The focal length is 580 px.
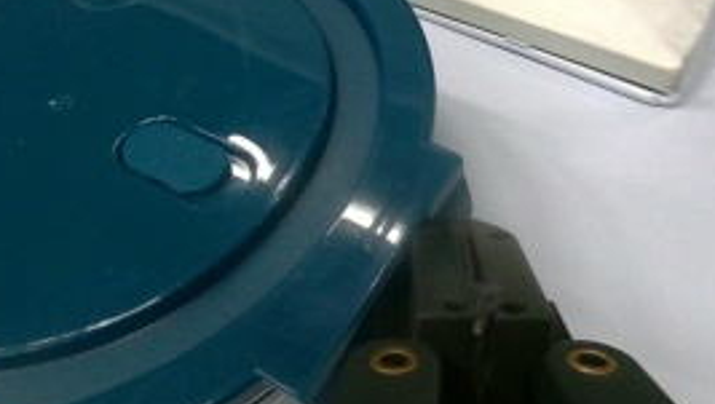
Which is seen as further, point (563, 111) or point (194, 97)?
point (563, 111)

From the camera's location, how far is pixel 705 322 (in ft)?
0.47

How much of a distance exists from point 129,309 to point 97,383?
12 mm

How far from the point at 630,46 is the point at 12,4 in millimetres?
187

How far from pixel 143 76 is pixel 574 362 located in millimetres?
114

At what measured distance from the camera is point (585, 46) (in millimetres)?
194

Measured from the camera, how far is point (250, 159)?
11.4cm

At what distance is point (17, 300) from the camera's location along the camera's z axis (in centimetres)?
9.8

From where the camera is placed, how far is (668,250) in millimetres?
159

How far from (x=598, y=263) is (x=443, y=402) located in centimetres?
10.1

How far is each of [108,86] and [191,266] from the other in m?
0.06

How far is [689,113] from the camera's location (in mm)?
187

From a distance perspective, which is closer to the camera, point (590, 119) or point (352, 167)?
point (352, 167)

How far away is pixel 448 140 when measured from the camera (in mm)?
194

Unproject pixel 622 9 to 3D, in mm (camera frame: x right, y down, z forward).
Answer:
(92, -67, 201)

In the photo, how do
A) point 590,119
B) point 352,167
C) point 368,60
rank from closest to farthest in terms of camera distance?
point 352,167
point 368,60
point 590,119

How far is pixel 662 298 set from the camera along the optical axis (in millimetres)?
151

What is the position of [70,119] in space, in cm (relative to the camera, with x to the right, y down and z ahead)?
(-6.2, -1.8, 13.1)

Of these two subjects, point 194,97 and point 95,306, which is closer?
point 95,306

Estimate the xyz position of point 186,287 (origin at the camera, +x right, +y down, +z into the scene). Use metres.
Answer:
(-0.028, 0.014, 0.096)

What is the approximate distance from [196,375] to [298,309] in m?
0.02

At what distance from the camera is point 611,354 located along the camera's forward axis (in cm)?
7.0

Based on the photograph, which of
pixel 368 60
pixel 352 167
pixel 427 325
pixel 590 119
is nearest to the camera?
pixel 427 325
